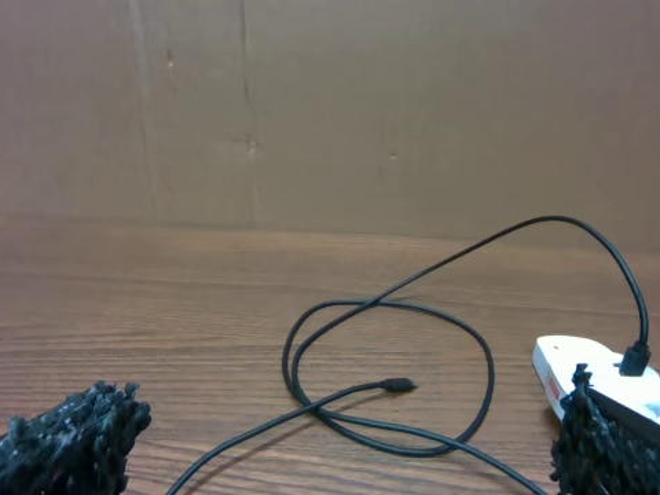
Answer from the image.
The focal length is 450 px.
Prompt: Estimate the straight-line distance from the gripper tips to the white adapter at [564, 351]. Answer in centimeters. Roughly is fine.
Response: Approximately 32 cm

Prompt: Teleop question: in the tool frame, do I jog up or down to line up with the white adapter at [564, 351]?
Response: Down

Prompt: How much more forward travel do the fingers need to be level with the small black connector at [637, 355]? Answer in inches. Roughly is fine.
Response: Approximately 6 in

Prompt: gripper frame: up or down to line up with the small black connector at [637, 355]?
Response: Down

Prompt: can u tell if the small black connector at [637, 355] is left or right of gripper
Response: Right

